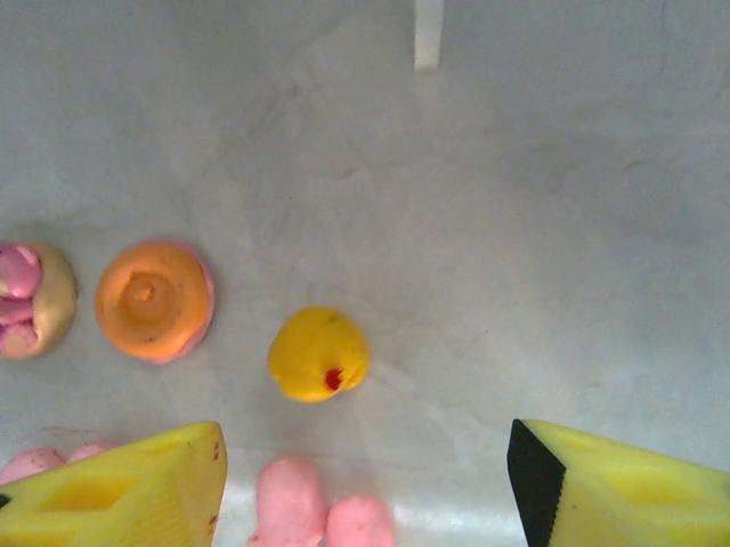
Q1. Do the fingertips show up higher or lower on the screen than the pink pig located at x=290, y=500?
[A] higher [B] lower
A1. A

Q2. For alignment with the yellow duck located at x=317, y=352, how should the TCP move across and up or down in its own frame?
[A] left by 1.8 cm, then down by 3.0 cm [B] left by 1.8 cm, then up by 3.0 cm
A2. A

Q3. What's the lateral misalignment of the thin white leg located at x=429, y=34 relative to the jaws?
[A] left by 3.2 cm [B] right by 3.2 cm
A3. B

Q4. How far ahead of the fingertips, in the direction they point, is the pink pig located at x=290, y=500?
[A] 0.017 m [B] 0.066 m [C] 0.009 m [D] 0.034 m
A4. B

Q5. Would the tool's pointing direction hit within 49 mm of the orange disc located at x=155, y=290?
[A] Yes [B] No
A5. B

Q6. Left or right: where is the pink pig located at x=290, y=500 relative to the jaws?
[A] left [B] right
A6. A

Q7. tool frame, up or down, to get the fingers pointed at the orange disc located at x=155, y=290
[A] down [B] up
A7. A

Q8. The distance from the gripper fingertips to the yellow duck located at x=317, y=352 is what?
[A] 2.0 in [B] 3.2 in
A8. B

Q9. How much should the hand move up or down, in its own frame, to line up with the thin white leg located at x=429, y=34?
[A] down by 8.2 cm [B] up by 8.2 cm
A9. B

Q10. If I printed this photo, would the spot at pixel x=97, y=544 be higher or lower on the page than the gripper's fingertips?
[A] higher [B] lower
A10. B

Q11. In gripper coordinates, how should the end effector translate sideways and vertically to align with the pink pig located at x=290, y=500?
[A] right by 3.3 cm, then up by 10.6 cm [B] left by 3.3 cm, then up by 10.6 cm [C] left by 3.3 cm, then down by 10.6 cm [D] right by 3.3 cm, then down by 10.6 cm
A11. C

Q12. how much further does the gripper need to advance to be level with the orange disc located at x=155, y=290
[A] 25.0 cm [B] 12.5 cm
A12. B

